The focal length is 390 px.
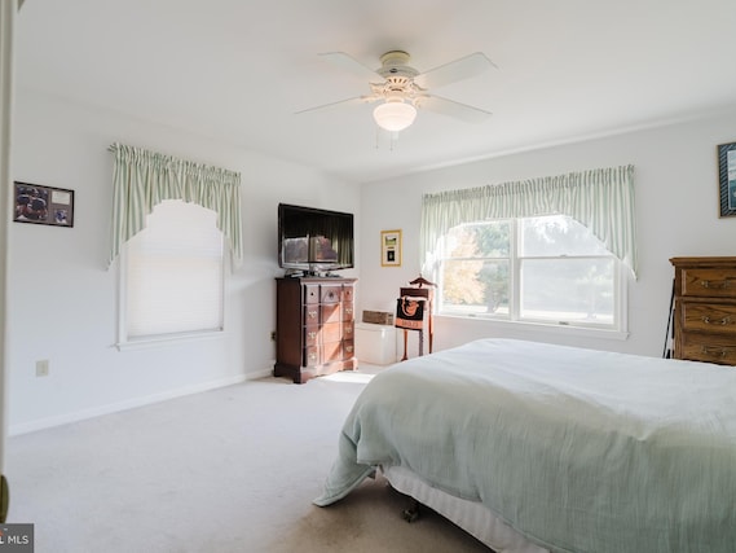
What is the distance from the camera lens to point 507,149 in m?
4.22

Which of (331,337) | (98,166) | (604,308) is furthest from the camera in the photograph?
(331,337)

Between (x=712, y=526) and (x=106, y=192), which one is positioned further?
(x=106, y=192)

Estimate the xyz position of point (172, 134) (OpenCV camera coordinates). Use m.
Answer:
(-1.86, -1.35, 3.65)

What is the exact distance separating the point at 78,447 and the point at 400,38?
131 inches

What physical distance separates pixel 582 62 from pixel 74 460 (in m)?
4.09

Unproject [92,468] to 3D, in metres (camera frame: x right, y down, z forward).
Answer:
(-1.71, 1.18, 2.36)

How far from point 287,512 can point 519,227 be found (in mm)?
3613

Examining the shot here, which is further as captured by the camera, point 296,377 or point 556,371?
point 296,377

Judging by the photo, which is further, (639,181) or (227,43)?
(639,181)

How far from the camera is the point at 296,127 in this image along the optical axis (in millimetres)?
3562

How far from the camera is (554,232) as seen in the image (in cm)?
414

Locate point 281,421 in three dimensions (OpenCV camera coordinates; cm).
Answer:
(-71, 118, 314)

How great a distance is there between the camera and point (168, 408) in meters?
3.36

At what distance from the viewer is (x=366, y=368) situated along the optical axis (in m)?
4.88

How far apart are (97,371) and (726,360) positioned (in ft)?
15.7

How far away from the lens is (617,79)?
270cm

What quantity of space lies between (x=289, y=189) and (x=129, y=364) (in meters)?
2.53

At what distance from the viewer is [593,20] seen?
2.07m

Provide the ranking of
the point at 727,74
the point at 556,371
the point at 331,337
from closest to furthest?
the point at 556,371 < the point at 727,74 < the point at 331,337

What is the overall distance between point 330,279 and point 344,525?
289 centimetres

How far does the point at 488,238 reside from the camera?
4.59 metres

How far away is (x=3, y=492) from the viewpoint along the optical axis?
409 millimetres
